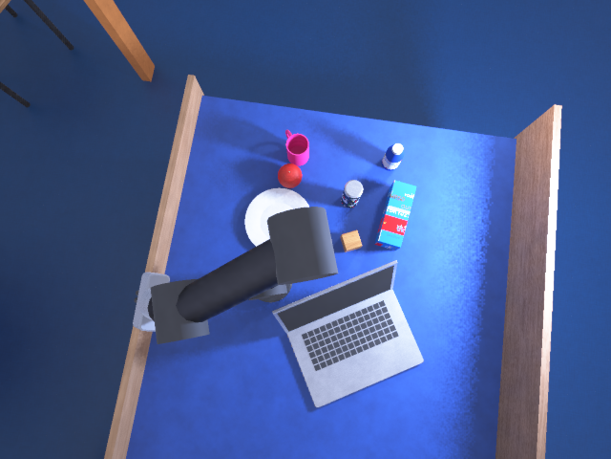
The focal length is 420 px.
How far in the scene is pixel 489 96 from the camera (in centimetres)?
219.4

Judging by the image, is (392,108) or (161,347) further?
(392,108)

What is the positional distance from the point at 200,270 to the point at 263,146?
43.6 cm

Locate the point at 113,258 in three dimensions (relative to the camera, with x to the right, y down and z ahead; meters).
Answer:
(-0.933, 0.141, 2.056)

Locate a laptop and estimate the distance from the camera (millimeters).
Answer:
(349,335), 1242 millimeters

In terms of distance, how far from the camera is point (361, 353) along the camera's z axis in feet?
4.045

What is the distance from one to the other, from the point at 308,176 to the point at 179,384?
0.733 meters

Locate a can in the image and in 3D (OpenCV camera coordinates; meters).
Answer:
[351,193], at (0.130, -0.101, 1.193)

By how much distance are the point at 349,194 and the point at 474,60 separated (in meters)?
1.509

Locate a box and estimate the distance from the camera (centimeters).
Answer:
(395, 215), 124.5 centimeters

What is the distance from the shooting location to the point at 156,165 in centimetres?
213.9

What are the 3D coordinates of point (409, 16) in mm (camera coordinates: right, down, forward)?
(557, -1142, 2279)

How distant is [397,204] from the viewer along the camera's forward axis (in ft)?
4.106

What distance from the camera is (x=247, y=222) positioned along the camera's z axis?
51.25 inches

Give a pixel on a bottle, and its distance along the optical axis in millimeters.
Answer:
[392,157], 1248 millimeters

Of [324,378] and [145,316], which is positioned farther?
[324,378]

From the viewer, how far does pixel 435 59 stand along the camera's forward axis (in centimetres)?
223.3

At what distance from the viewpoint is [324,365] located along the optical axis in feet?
4.024

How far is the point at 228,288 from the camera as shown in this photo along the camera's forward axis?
733 mm

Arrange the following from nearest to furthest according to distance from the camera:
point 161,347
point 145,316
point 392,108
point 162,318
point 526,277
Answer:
1. point 162,318
2. point 145,316
3. point 526,277
4. point 161,347
5. point 392,108

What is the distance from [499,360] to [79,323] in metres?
1.804
